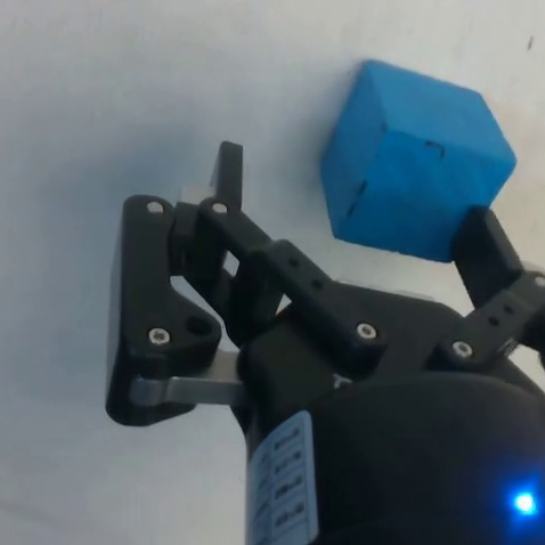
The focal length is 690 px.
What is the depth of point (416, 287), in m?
0.343
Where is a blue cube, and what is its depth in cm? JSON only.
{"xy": [419, 153], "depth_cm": 22.8}
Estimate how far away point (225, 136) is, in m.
0.290
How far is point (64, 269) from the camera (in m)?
0.342
